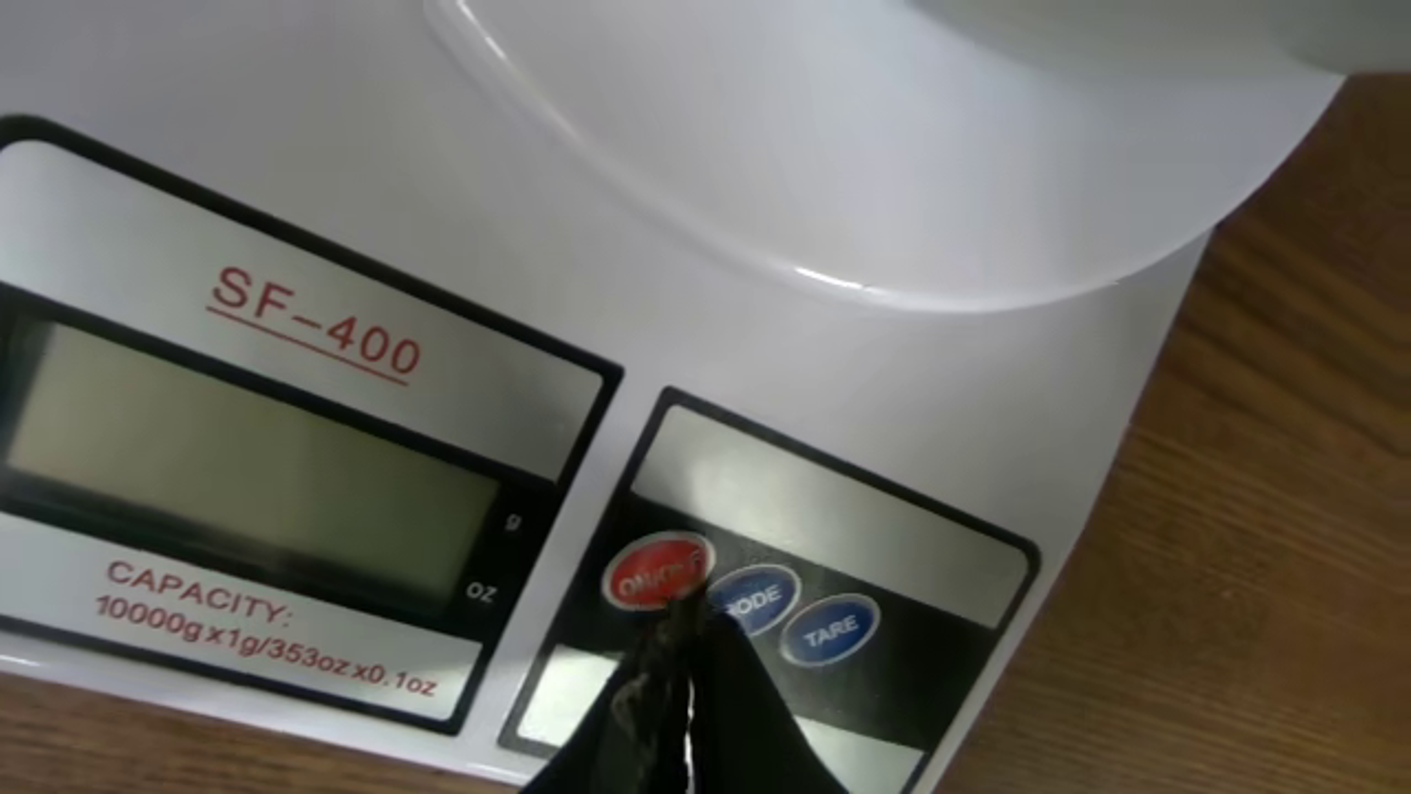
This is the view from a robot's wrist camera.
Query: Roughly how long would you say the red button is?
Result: 1.6 centimeters.
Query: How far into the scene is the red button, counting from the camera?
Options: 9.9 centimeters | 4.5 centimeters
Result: 9.9 centimeters
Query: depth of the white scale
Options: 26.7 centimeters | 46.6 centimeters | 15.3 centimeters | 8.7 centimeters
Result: 8.7 centimeters
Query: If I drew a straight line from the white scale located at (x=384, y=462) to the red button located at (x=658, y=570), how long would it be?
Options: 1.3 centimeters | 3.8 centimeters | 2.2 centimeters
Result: 3.8 centimeters
